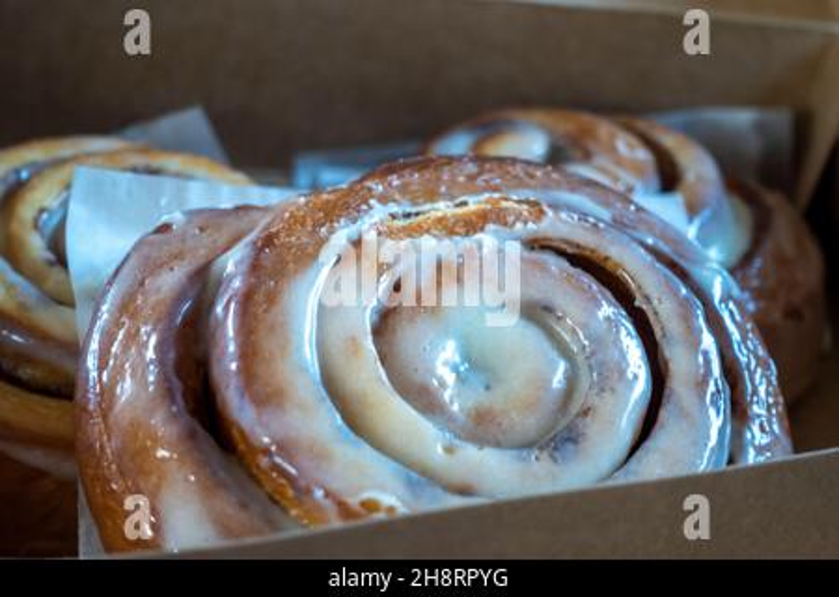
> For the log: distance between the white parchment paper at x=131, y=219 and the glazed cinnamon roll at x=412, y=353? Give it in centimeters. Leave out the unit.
7.2
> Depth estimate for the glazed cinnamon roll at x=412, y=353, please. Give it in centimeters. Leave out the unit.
30.2
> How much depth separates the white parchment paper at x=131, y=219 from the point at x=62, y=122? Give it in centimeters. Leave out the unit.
7.4
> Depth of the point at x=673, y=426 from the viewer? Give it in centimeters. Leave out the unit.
30.4
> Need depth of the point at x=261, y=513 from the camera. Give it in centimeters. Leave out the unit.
28.6
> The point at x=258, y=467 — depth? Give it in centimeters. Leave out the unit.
28.8
